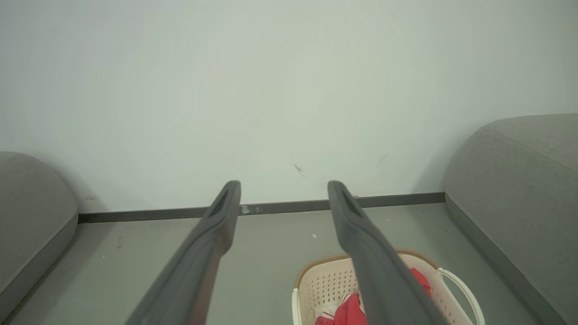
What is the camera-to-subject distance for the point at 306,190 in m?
0.716

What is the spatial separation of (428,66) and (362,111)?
0.186m

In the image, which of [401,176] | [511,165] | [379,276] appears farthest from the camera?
[401,176]

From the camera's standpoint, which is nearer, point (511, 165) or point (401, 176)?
point (511, 165)

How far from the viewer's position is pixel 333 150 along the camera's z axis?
64.6 centimetres

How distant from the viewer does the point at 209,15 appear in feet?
1.571

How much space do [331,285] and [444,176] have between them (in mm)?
509

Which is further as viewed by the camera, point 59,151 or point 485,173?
point 59,151

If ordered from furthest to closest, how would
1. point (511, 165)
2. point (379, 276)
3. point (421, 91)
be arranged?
point (421, 91) → point (511, 165) → point (379, 276)

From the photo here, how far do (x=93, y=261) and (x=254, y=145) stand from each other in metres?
0.560

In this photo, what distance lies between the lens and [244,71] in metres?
0.538

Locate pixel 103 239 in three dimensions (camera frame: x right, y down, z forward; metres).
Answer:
(-0.578, 0.259, 0.667)

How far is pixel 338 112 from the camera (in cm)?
58.9

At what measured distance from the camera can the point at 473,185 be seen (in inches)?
20.56

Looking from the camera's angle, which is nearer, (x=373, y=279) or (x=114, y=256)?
(x=373, y=279)

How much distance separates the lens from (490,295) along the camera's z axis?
0.480 m

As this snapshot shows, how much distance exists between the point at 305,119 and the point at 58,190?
0.737 m

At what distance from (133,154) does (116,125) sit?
9.5 cm

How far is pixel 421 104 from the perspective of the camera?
578 mm

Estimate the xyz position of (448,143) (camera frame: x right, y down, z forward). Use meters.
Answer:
(0.467, -0.037, 0.634)

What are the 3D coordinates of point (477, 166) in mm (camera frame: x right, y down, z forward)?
(455, 25, 516)

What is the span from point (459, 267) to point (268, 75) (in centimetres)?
68.6

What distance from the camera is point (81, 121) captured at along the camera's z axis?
0.592 meters
